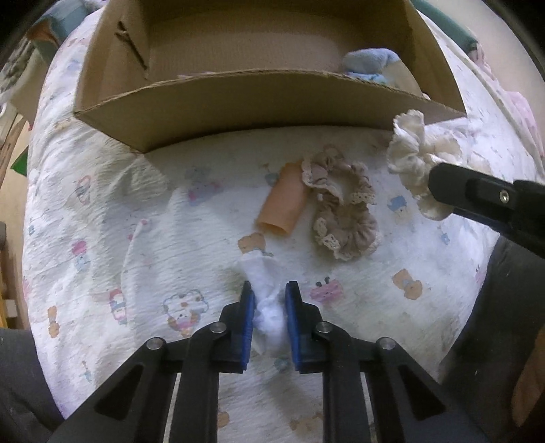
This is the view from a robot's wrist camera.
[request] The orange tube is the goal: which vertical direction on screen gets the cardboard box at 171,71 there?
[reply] down
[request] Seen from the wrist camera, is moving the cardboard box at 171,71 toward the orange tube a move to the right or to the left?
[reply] right
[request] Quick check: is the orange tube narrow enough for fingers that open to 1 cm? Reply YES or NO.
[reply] NO
